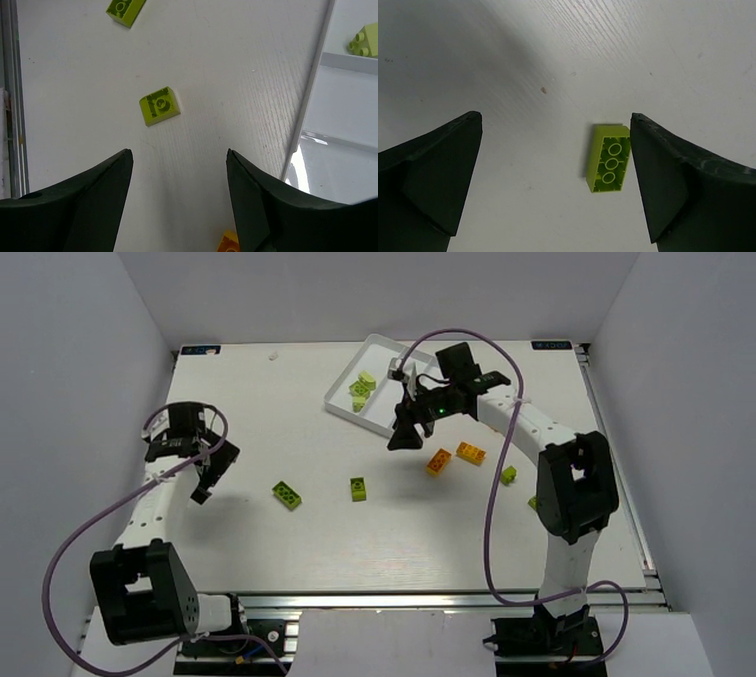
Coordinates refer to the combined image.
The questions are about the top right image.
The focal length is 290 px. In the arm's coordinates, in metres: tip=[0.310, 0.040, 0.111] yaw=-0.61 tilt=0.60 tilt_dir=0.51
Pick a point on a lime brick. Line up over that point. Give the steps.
Lime brick: pixel (608, 157)
Going straight down, the gripper lands at: (525, 67)
Error right in the image: about 0.071 m
Error up in the image: about -0.088 m
Image right, in the arm's axes = (cos(yaw), sin(yaw)) = (cos(-0.61), sin(-0.61)) = (0.820, -0.573)
Image up, in the arm's axes = (-sin(yaw), cos(yaw)) = (0.573, 0.820)
Move = error right * image right + error up * image up = 0.071 * (0.820, -0.573) + (-0.088) * (0.573, 0.820) = (0.008, -0.113) m
Goal = tip + move = (0.310, 0.040) + (0.008, -0.113) = (0.318, -0.073) m
Length of the move = sqrt(0.008^2 + (-0.113)^2) = 0.113 m
Already lined up (within 0.02 m)? 0.113 >= 0.02, so no
